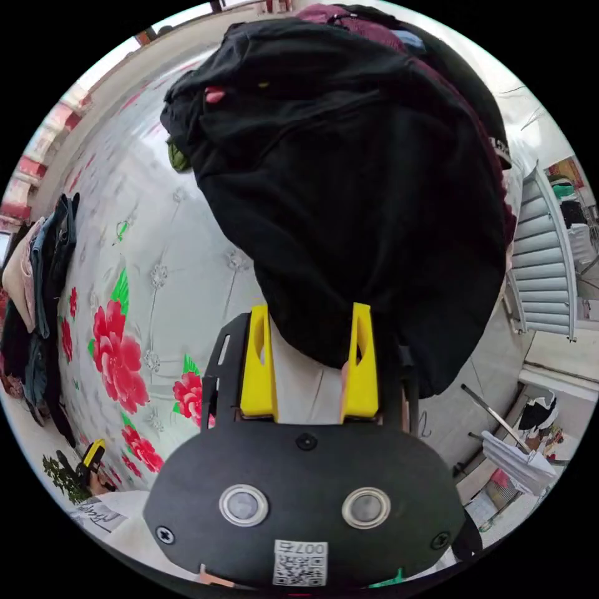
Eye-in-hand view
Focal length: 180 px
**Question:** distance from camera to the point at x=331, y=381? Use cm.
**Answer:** Its depth is about 15.9 cm.

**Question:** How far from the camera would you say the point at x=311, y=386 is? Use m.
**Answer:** Approximately 0.160 m.

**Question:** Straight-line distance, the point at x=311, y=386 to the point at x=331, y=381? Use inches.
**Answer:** roughly 0.8 in

